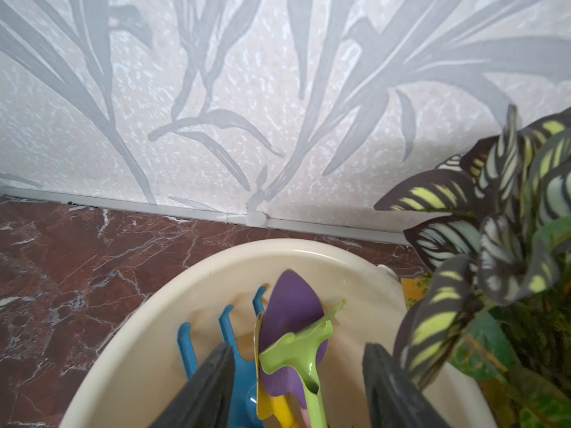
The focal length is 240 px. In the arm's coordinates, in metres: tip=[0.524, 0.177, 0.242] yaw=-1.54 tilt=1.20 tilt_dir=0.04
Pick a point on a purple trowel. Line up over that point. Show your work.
Purple trowel: pixel (294, 309)
Spot straight below the gripper: (302, 405)
Error right in the picture ≈ -0.005 m
Error up in the picture ≈ 0.052 m
Picture right, in the arm's axes = (cos(yaw), sin(yaw)) = (cos(-1.54), sin(-1.54)) = (0.031, -1.000)
Picture up, in the arm's axes = (-sin(yaw), cos(yaw)) = (1.000, 0.031)
Move = error right · picture right + error up · picture up = -0.005 · (0.031, -1.000) + 0.052 · (1.000, 0.031) = (0.052, 0.007) m
Goal = tip + move = (0.524, 0.177) + (0.052, 0.007) = (0.576, 0.184) m
Distance to move = √(0.052² + 0.007²) = 0.052 m
Already lined up (within 0.02 m)? 0.052 ≥ 0.02, so no
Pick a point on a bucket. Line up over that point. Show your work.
Bucket: pixel (135, 379)
Spot straight below the gripper: (302, 405)
Error right in the picture ≈ -0.101 m
Error up in the picture ≈ 0.002 m
Picture right, in the arm's axes = (cos(yaw), sin(yaw)) = (cos(-1.54), sin(-1.54)) = (0.031, -1.000)
Picture up, in the arm's axes = (-sin(yaw), cos(yaw)) = (1.000, 0.031)
Move = error right · picture right + error up · picture up = -0.101 · (0.031, -1.000) + 0.002 · (1.000, 0.031) = (-0.001, 0.101) m
Goal = tip + move = (0.524, 0.177) + (-0.001, 0.101) = (0.523, 0.278) m
Distance to move = √((-0.001)² + 0.101²) = 0.101 m
Already lined up (within 0.02 m)? 0.101 ≥ 0.02, so no
